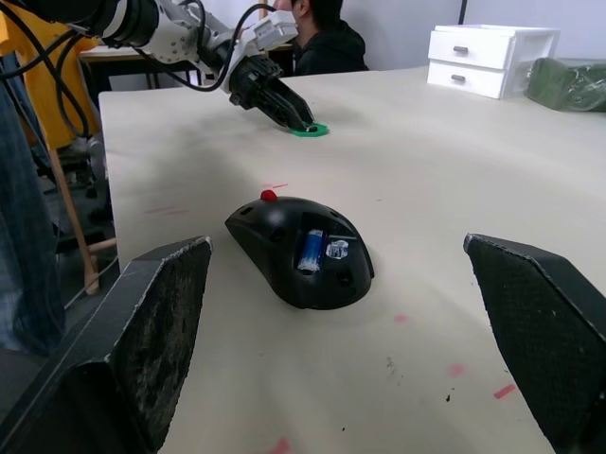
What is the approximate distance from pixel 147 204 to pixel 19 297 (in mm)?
585

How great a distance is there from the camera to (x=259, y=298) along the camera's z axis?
0.201m

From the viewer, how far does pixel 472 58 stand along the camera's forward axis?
651mm

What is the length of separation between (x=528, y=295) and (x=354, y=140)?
1.222ft

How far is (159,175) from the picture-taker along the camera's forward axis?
0.355m

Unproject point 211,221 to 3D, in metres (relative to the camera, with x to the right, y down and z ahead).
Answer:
(-0.063, 0.000, 0.274)

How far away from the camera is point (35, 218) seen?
0.786 meters

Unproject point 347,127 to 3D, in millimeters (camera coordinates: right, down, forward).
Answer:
(66, -122, 476)

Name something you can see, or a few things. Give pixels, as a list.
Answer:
- person (327, 32)

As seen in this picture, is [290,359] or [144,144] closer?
[290,359]

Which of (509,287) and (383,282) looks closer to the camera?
(509,287)

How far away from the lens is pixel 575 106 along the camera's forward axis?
548 millimetres

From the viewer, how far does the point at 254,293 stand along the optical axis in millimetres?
205

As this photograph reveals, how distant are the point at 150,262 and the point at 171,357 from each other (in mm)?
19

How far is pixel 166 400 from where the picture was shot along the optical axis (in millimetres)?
69

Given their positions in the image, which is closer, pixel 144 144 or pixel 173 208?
pixel 173 208

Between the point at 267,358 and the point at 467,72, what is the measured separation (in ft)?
2.253

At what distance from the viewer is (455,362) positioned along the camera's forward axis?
0.158m
